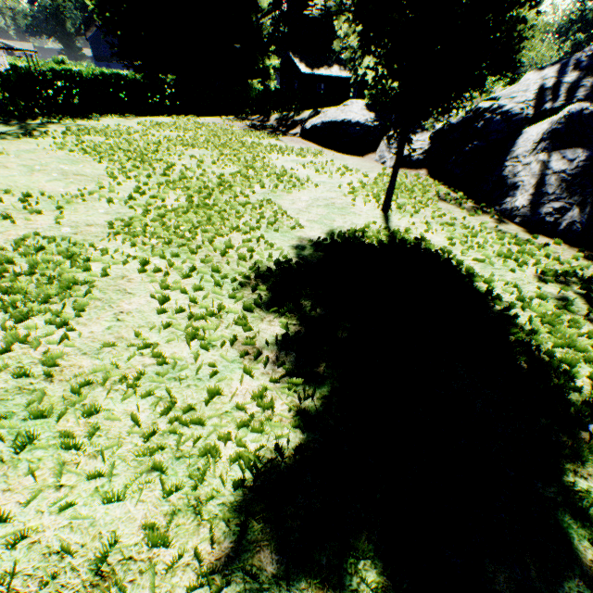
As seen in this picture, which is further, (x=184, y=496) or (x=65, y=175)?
(x=65, y=175)

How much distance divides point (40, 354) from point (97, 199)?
362cm

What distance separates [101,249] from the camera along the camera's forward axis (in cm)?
342

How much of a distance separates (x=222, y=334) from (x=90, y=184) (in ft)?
15.6

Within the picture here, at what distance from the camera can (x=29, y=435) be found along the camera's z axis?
1.58 metres

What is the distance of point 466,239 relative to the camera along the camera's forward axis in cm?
443

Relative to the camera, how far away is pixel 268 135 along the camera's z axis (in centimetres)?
1118

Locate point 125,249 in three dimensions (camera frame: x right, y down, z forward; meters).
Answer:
(-2.05, -0.56, 3.56)

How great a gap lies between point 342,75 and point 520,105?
40.3 meters

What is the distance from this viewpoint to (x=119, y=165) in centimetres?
651

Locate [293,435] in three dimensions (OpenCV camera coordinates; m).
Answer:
(-0.02, 0.86, 1.85)

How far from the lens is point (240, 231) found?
4.20 meters

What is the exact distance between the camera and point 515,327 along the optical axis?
9.02 ft

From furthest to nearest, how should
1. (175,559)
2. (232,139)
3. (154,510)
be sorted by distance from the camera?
(232,139), (154,510), (175,559)

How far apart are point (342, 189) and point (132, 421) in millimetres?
5771

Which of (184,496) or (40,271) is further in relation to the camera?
(40,271)

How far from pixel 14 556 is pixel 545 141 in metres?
8.19

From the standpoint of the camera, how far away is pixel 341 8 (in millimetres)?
4031

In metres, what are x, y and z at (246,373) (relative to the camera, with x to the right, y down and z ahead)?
(-0.37, 0.57, 2.20)

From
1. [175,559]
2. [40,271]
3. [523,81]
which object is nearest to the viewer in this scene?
[175,559]

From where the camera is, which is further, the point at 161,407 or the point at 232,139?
the point at 232,139

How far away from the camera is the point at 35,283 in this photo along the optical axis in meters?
2.74

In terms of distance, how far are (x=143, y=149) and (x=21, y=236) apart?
513cm
